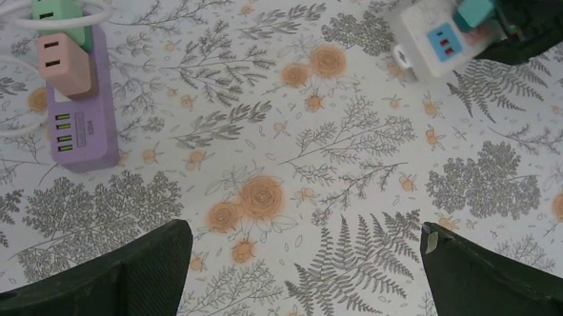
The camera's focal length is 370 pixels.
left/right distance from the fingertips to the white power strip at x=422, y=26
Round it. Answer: right by 12 cm
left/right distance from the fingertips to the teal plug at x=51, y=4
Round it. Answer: left by 22 cm
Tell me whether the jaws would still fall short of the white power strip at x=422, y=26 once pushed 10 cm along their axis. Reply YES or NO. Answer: YES
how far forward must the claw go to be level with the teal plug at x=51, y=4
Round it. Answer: 24 cm
